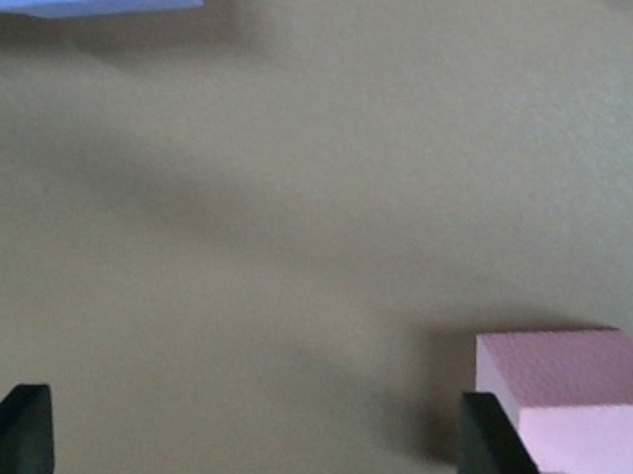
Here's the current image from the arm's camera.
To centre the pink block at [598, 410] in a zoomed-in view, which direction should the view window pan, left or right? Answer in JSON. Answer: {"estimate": "right"}
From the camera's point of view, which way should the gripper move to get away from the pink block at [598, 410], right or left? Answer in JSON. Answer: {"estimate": "left"}
